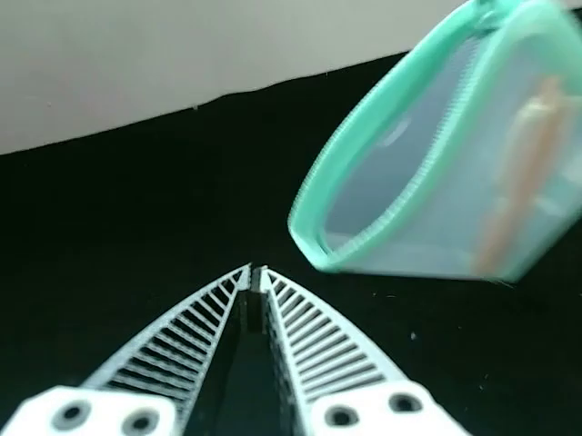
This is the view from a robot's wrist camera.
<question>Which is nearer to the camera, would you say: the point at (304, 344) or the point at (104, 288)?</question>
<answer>the point at (304, 344)</answer>
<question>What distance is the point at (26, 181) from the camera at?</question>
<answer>482 mm</answer>
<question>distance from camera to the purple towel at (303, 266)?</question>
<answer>no purple towel in this image</answer>
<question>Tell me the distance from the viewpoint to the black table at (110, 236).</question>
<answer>431 mm</answer>
